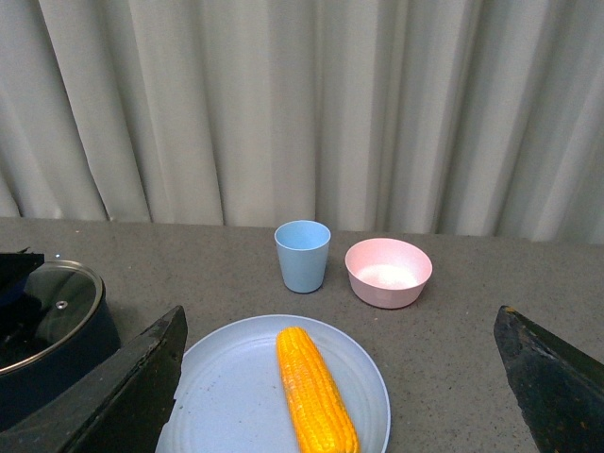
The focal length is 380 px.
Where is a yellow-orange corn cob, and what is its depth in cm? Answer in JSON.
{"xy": [324, 427], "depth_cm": 31.2}
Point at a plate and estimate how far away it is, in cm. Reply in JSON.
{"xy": [229, 410], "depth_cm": 37.8}
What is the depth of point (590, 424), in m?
0.071
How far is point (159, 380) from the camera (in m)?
0.084
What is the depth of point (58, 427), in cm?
6.1
